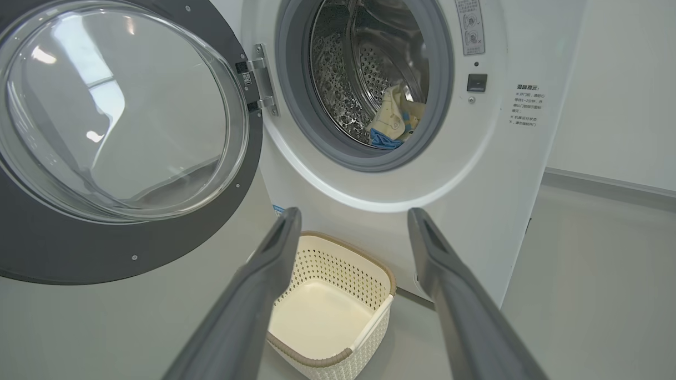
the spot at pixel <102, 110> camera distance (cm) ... 36
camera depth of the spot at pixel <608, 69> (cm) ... 67
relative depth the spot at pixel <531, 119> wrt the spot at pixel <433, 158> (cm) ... -11
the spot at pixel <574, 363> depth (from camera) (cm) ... 42
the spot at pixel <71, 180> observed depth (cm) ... 34
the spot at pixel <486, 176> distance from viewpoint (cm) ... 36
